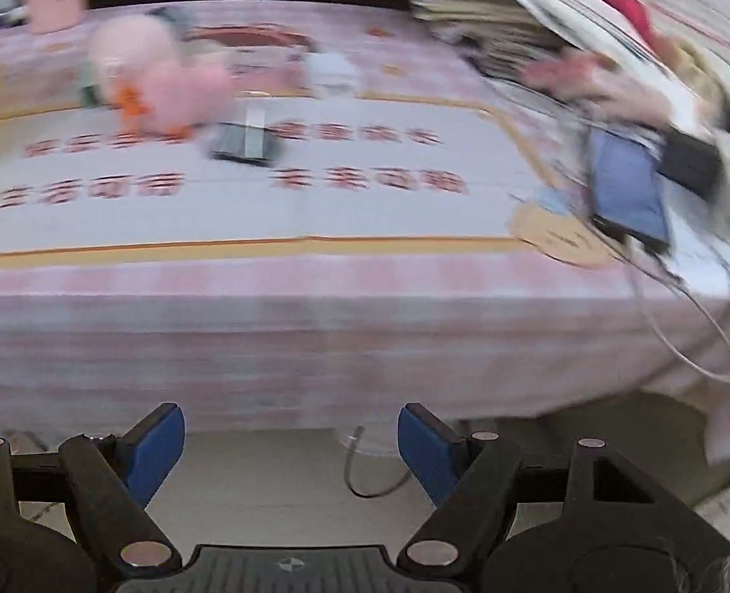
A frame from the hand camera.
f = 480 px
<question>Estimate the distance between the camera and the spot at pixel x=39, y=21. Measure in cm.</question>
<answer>about 47.4 cm</answer>
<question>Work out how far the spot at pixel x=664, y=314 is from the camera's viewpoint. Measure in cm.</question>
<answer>about 31.5 cm</answer>
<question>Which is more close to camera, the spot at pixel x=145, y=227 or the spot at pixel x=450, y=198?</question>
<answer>the spot at pixel x=145, y=227</answer>
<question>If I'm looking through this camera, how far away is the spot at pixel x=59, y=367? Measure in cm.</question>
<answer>about 25.6 cm</answer>
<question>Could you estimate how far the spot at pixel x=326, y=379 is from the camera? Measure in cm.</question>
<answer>about 30.1 cm</answer>
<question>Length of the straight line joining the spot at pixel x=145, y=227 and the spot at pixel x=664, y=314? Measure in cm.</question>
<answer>about 36.3 cm</answer>
